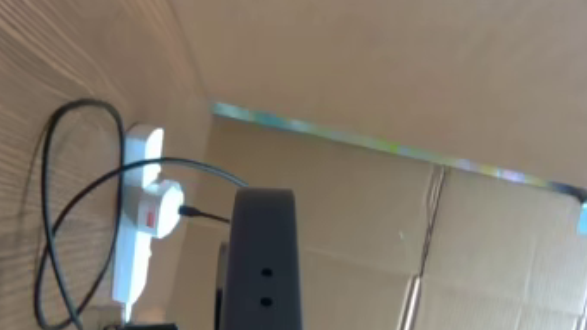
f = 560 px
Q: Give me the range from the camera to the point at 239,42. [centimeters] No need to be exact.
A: It's roughly 73 cm from the lens.
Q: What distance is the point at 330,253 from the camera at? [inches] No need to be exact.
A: Depth: 42 in.
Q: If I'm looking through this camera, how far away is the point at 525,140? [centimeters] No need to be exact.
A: 90 cm, roughly.
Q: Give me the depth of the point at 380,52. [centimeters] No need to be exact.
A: I'd estimate 69 cm.
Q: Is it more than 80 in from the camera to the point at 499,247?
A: no
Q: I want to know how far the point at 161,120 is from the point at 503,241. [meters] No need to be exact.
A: Straight line: 0.71 m.
